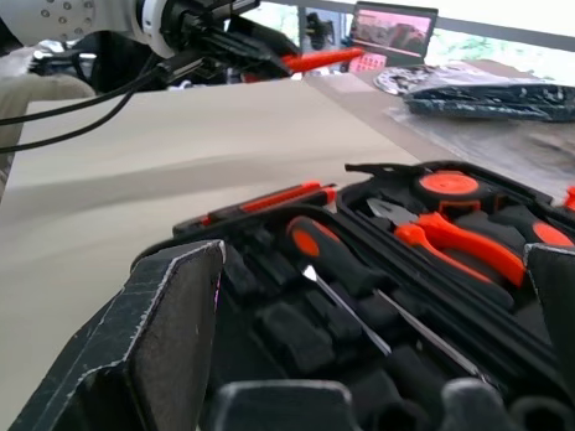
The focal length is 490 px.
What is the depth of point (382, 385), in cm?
22.1
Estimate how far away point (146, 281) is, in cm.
7.1
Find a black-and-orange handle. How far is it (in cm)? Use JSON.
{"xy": [312, 238], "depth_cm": 32.5}
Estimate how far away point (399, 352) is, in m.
0.24
